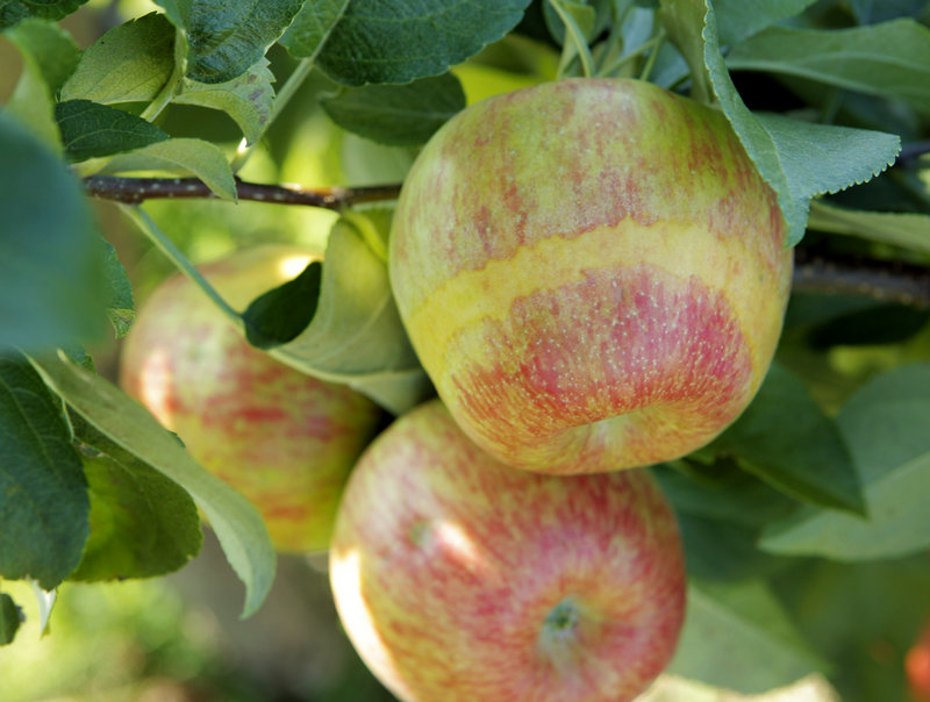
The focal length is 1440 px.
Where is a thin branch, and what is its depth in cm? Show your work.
Location: (242, 190)
Edges: (84, 187), (395, 197)
Size in the image = sqrt((395 - 84)^2 + (197 - 187)^2) = 311 px
Actual size ≈ 6.5 cm
Depth = focal length * actual size / size in the image = 1440 * 6.5 / 311 = 30.1 cm
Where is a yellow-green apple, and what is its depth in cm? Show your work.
Location: (592, 274)
Edges: (452, 121), (724, 424)
Size in the image = sqrt((724 - 452)^2 + (424 - 121)^2) = 407 px
Actual size ≈ 7.5 cm
Depth = focal length * actual size / size in the image = 1440 * 7.5 / 407 = 26.5 cm
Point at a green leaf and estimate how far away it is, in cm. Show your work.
Location: (174, 467)
Edges: (42, 358), (272, 570)
Size in the image = sqrt((272 - 42)^2 + (570 - 358)^2) = 313 px
Actual size ≈ 5.6 cm
Depth = focal length * actual size / size in the image = 1440 * 5.6 / 313 = 25.8 cm
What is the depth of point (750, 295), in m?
0.268
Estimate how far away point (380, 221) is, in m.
0.321
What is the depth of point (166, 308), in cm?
38.4
